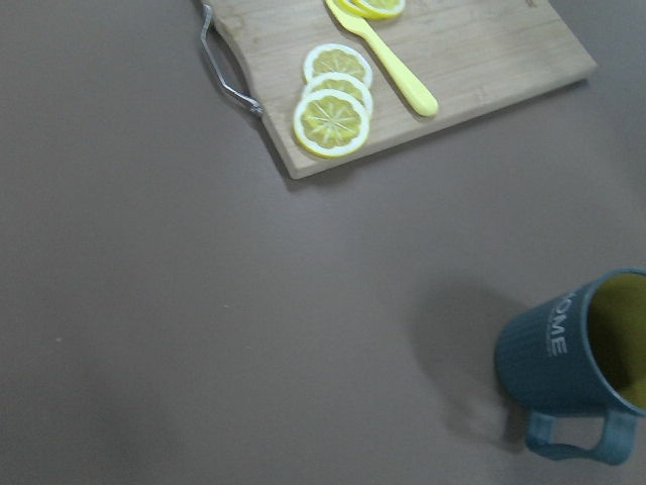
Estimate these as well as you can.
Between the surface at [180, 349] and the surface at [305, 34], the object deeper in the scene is the surface at [305, 34].
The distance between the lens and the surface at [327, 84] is 35.2 cm.
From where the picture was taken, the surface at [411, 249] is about 34.8 cm away.
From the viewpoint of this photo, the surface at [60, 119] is 32.8 cm away.
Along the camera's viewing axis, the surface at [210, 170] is 33.7 cm out.
